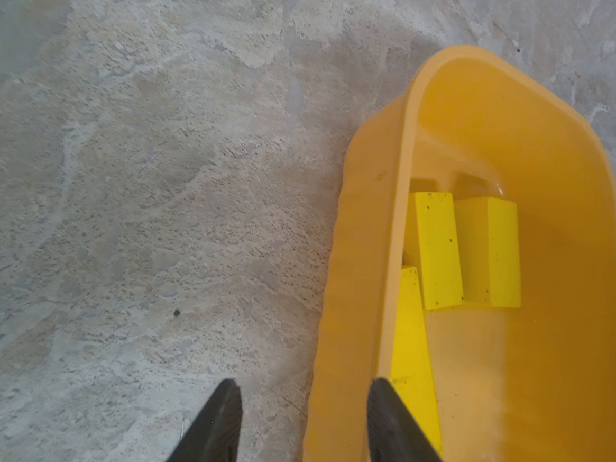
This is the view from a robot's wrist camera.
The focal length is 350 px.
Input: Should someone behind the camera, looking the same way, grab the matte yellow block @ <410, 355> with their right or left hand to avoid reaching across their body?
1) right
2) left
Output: 1
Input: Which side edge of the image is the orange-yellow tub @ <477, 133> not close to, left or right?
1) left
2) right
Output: 1
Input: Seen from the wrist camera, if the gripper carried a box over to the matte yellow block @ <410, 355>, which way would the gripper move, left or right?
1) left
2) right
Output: 2
